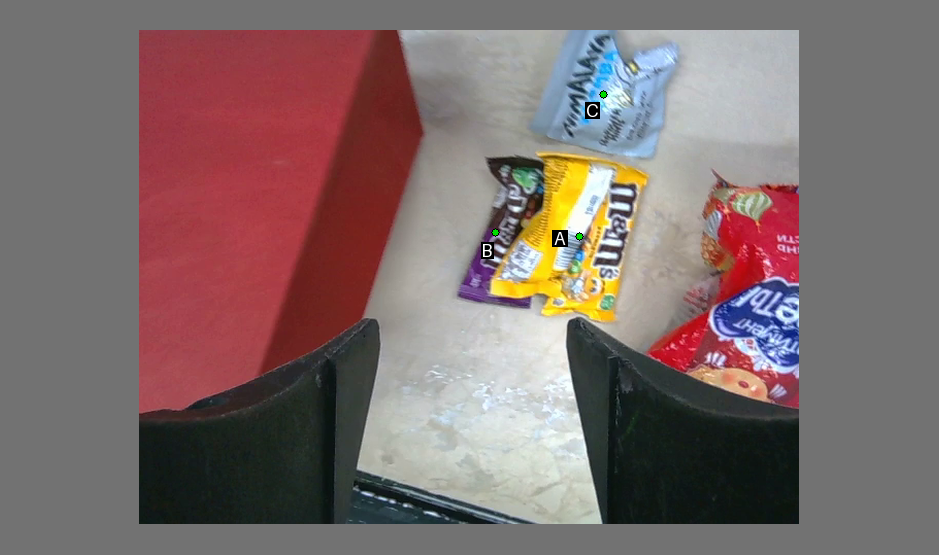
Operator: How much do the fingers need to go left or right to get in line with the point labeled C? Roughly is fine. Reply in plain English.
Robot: Approximately 10 cm right.
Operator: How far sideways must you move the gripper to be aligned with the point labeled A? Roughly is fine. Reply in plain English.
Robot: Estimate: 8 cm right.
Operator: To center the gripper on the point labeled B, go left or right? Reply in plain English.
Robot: The point labeled B? right.
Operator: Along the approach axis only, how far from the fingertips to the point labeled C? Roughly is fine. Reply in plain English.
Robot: Approx. 22 cm.
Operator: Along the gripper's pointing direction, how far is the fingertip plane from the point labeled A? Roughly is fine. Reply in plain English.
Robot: Roughly 14 cm ahead of the tips.
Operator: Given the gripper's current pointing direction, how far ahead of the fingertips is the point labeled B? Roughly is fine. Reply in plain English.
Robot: I'd say 16 cm.
